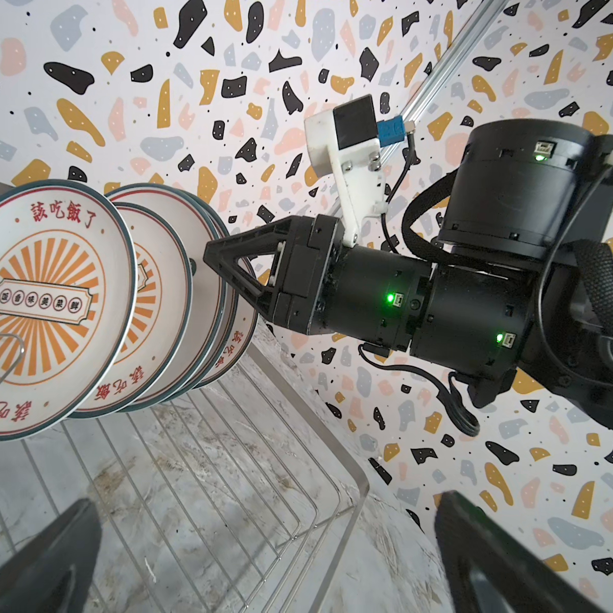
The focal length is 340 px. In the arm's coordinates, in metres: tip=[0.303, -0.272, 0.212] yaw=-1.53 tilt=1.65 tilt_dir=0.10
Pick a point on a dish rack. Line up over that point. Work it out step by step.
Dish rack: at (227, 488)
Spot straight below the gripper: below the image
Error right in the image ≈ 0.092 m
Error up in the image ≈ 0.221 m
Image right, in the arm's axes = (cos(yaw), sin(yaw)) = (cos(-1.53), sin(-1.53)) = (0.041, -0.999)
Image up, in the arm's axes = (-sin(yaw), cos(yaw)) = (0.999, 0.041)
Move = error right × image right + error up × image up = 0.092 × (0.041, -0.999) + 0.221 × (0.999, 0.041) = (0.225, -0.083) m
Goal = tip + move = (0.303, -0.272) + (0.225, -0.083) = (0.528, -0.355) m
Distance to move = √(0.225² + (-0.083)²) = 0.240 m
Lined up before the move (within 0.02 m)? 0.240 ≥ 0.02, so no
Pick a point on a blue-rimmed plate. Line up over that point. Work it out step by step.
Blue-rimmed plate: at (46, 243)
Spot straight below the gripper: below the image
Error right in the image ≈ -0.159 m
Error up in the image ≈ 0.203 m
Image right, in the arm's axes = (cos(yaw), sin(yaw)) = (cos(-1.53), sin(-1.53)) = (0.041, -0.999)
Image up, in the arm's axes = (-sin(yaw), cos(yaw)) = (0.999, 0.041)
Move = error right × image right + error up × image up = -0.159 × (0.041, -0.999) + 0.203 × (0.999, 0.041) = (0.196, 0.167) m
Goal = tip + move = (0.303, -0.272) + (0.196, 0.167) = (0.499, -0.105) m
Distance to move = √(0.196² + 0.167²) = 0.257 m
Lined up before the move (within 0.02 m)? 0.257 ≥ 0.02, so no
